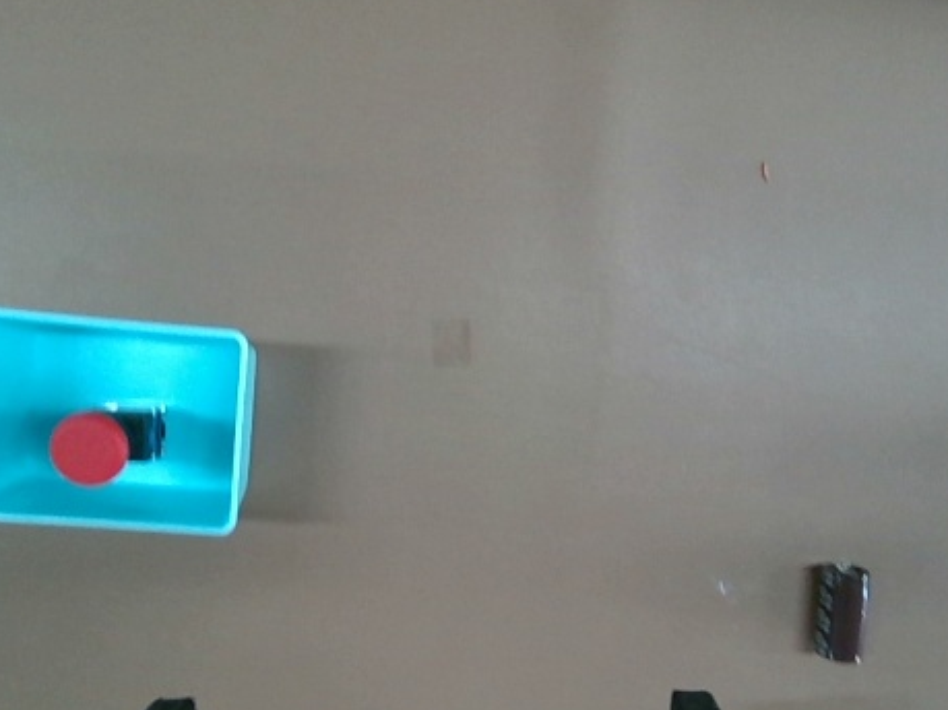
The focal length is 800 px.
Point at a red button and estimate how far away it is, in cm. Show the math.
Location: (91, 444)
Edges: (50, 448), (129, 448)
Apparent size = 129 - 50 = 79 px
Real size ≈ 3.9 cm
Depth = focal length * real size / apparent size = 800 * 3.9 / 79 = 39.5 cm
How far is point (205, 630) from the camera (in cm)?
50.0
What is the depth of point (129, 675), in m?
0.497
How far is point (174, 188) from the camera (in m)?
0.473
